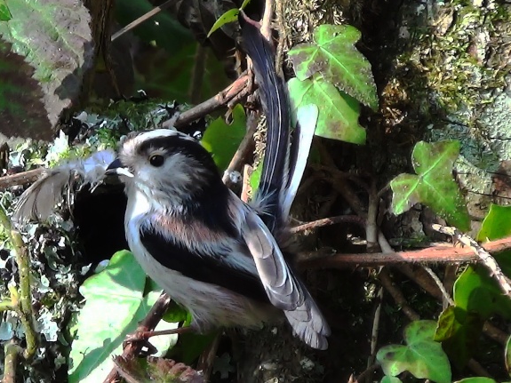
point-to-point distance the long-tailed tit at pixel (221, 224)–the spot at (476, 201) - 71 mm.
the spot at (149, 198) camera distance - 335 mm.
the long-tailed tit at pixel (221, 224) depth value - 319 mm.
3D dist the spot at (149, 198) to the spot at (184, 269) - 33 mm.
camera range to the spot at (184, 269) - 310 mm.
